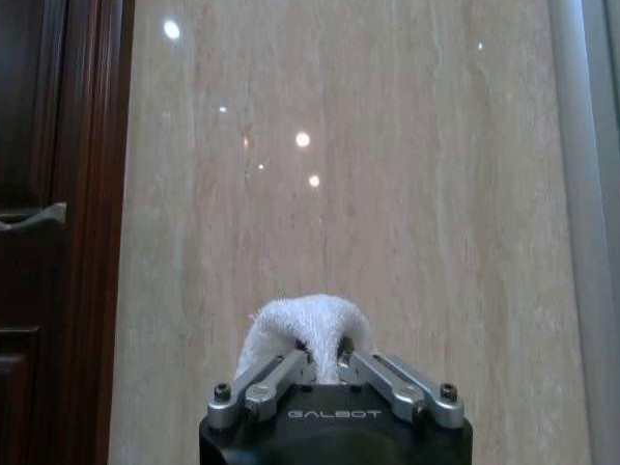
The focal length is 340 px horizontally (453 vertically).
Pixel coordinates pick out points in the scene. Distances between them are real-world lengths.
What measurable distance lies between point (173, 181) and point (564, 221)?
1.401 ft

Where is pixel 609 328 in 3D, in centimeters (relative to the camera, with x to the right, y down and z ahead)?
(27.3, 6.6, 30.6)

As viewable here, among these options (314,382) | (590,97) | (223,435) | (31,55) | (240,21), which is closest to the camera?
(223,435)

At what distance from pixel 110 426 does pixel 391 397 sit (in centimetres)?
35.3

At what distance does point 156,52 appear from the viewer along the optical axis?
419mm

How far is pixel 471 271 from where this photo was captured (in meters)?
0.349

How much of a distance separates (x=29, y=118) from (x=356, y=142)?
528 millimetres

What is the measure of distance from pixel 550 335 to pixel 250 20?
0.423m

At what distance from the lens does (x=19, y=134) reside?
52.9 centimetres

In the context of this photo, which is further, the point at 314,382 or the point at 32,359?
the point at 32,359

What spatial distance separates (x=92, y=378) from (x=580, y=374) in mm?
495

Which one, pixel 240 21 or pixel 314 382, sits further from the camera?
pixel 240 21

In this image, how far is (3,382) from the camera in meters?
0.475

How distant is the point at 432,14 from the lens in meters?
0.393

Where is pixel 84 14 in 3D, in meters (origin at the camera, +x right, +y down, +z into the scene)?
(-0.289, -0.210, 0.426)

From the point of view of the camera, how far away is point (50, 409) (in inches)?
18.21

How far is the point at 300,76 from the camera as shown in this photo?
0.396 metres

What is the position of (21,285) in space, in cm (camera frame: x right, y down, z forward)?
(-43.1, 6.0, 49.2)

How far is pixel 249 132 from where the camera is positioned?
392mm

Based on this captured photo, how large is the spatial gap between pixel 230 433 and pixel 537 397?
0.335 m

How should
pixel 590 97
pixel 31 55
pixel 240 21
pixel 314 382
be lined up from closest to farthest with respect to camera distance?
pixel 314 382, pixel 590 97, pixel 240 21, pixel 31 55

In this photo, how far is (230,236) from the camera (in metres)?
0.376
